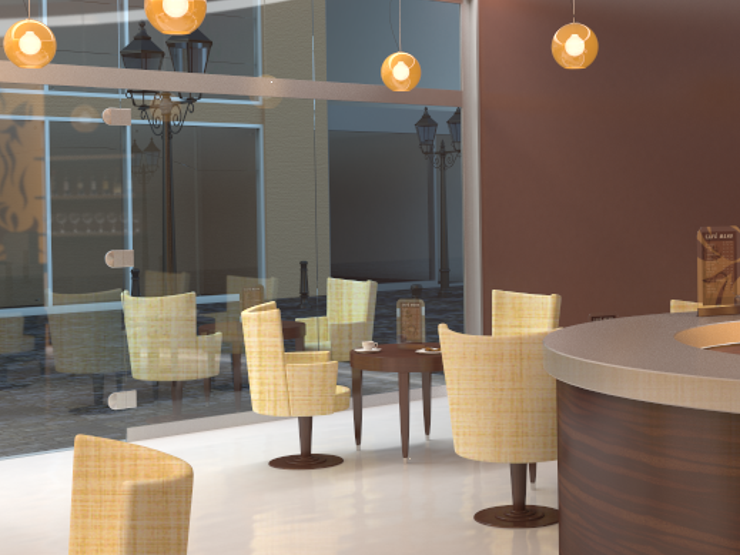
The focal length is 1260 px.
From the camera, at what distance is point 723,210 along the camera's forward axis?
8763 mm

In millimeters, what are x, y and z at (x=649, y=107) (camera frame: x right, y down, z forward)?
(2104, -1278, 9353)

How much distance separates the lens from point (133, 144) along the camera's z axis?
30.0 ft

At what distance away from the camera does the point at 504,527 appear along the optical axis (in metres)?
6.41

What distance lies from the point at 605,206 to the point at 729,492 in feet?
20.4

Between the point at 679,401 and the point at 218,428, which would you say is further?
the point at 218,428

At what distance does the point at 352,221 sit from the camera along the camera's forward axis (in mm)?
10301

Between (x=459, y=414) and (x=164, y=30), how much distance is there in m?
2.40

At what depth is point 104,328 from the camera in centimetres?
907

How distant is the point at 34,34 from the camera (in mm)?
7571

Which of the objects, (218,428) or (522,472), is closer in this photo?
(522,472)

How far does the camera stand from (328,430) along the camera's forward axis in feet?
31.0

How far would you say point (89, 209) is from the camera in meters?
8.97

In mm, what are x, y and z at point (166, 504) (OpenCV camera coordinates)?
(-466, 521, 2998)

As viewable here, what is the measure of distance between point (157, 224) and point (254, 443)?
5.65ft

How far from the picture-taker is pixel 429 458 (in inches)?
325

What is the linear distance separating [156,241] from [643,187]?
363 centimetres

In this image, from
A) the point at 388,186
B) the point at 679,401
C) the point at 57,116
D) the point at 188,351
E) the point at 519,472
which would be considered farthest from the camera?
the point at 388,186

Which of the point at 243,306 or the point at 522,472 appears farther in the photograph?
the point at 243,306

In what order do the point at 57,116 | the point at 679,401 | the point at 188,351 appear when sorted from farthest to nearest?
the point at 188,351 > the point at 57,116 > the point at 679,401

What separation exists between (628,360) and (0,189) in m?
5.57

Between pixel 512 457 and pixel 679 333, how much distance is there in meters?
1.47

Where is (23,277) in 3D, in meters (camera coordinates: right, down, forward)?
(-2.31, -0.01, 8.72)
